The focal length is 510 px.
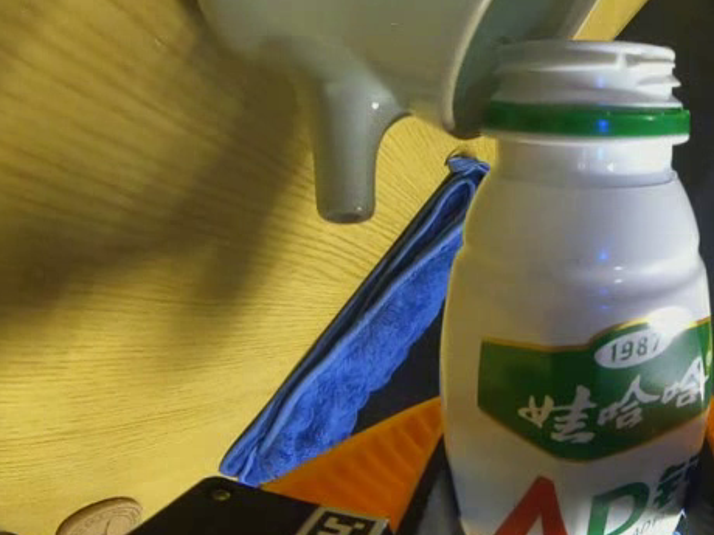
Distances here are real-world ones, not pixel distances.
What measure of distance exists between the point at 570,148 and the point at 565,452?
64 mm

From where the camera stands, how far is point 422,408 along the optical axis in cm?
13.9

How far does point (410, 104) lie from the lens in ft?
0.274

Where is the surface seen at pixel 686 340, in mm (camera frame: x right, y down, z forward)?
(57, 17, 74)

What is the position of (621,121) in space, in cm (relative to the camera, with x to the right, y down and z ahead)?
(4.0, -2.6, 6.5)

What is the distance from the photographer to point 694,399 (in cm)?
7.9

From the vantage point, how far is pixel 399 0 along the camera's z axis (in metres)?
0.066

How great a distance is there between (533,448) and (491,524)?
39mm

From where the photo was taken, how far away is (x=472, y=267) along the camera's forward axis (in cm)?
8.8

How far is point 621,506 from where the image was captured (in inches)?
3.38

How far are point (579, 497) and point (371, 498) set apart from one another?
4.4 centimetres

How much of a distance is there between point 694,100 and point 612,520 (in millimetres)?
474

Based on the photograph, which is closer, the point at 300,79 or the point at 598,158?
the point at 598,158

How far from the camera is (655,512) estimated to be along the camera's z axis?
89mm

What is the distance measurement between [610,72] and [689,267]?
4.3cm

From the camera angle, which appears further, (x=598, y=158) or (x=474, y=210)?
(x=474, y=210)

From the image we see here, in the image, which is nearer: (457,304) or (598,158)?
(598,158)

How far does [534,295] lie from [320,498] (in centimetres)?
7.1

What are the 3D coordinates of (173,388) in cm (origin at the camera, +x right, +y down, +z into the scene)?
(-10.0, 7.1, 23.7)

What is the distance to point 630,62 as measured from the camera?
6.4 cm

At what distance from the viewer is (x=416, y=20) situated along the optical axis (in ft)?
0.216
